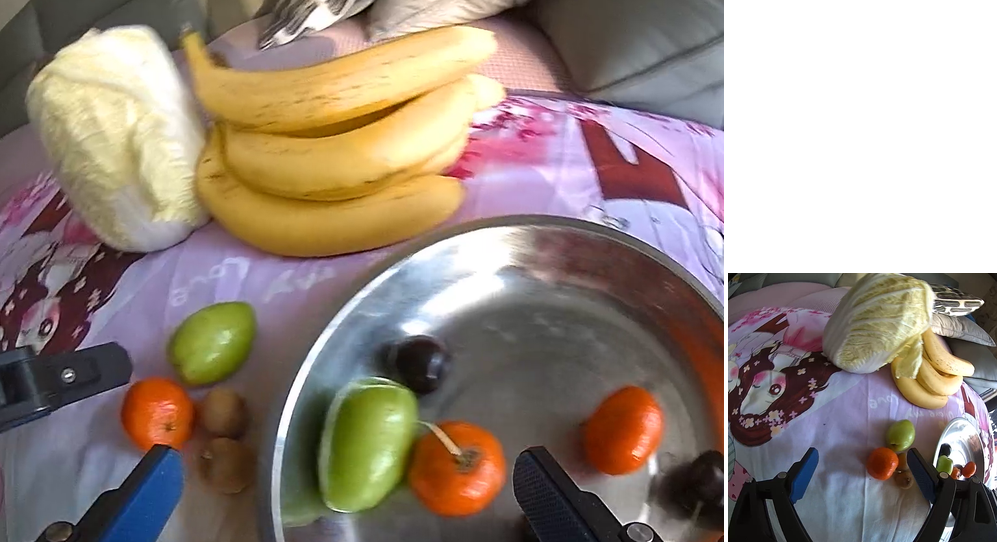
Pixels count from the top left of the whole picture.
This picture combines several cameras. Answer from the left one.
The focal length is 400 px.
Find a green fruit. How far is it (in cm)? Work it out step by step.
Position in the image: (370, 445)
Opposite edges: (323, 426), (406, 467)
Apparent size = √((406 - 323)² + (467 - 426)²) = 93 px
Physical size ≈ 3.6 cm
Distance from the camera = focal length × physical size / apparent size = 400 × 3.6 / 93 = 15.5 cm
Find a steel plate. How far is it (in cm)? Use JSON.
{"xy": [545, 256], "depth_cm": 17.9}
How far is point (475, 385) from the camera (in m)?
0.175
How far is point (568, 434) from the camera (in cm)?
15.3
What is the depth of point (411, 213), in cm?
22.0
